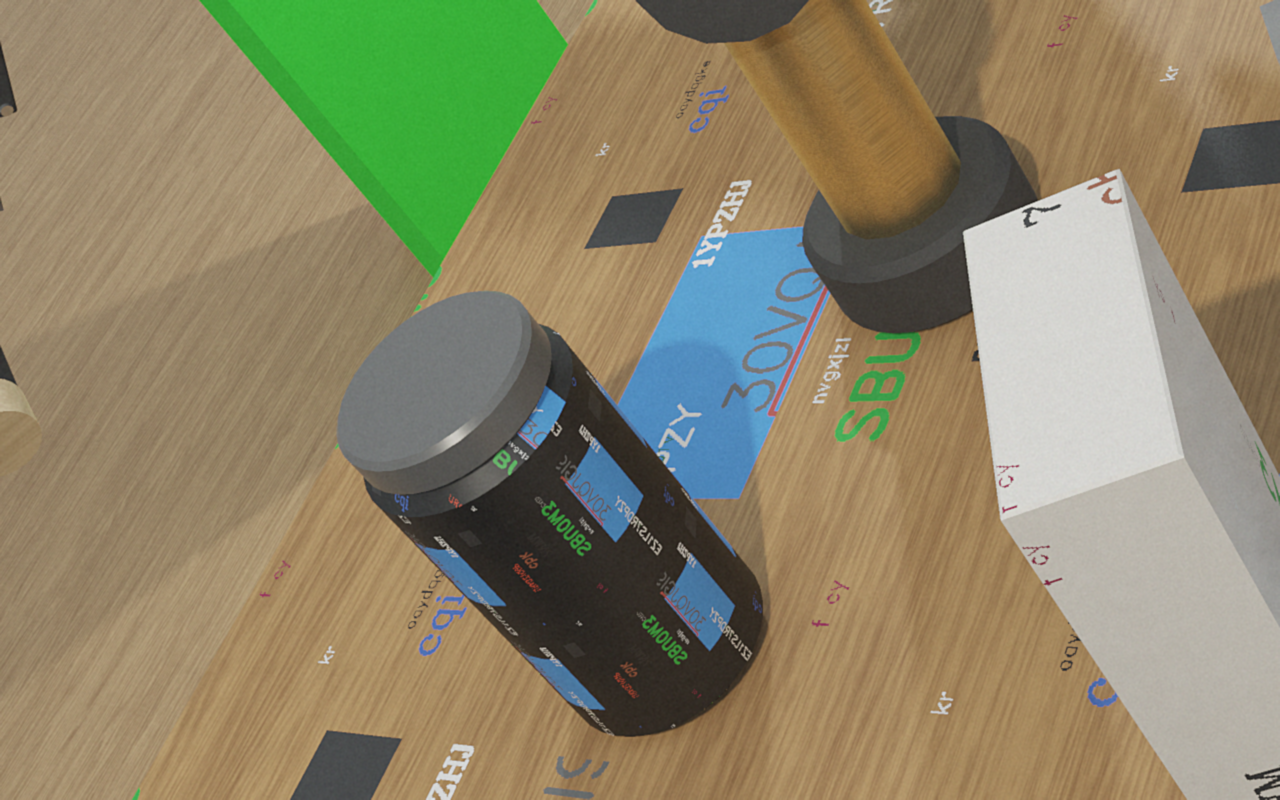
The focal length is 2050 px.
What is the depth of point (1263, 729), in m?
0.452
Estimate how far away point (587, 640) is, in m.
0.630
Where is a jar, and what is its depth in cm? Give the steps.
Position in the image: (550, 513)
Edge pixels: (389, 335), (723, 692)
Span in the image = √((723 - 389)² + (692 - 335)²) = 489 px
Physical span ≈ 15.7 cm
Distance from the camera = focal length × physical span / span in the image = 2050 × 15.7 / 489 = 65.8 cm
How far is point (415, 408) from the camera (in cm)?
59.7
